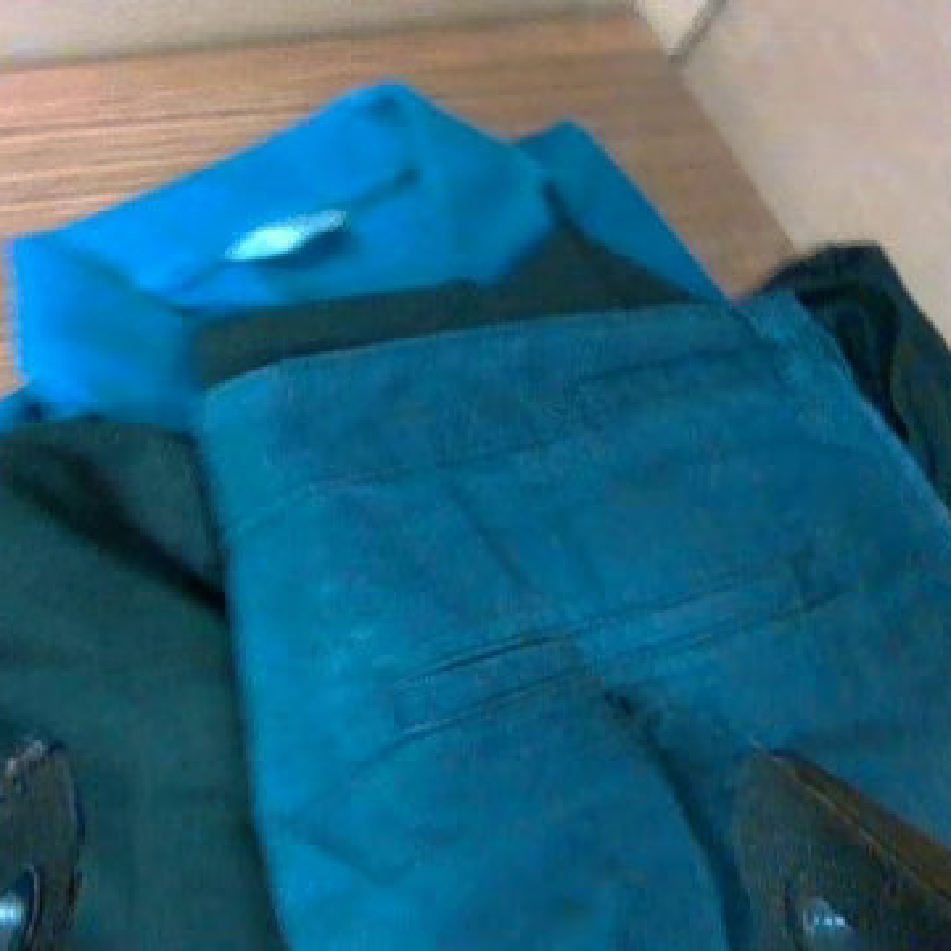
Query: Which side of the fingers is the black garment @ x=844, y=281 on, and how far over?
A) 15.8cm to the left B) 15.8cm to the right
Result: B
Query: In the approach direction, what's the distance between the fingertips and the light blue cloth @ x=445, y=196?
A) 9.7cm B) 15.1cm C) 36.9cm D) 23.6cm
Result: D
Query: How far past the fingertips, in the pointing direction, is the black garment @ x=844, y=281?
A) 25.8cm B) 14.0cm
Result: A
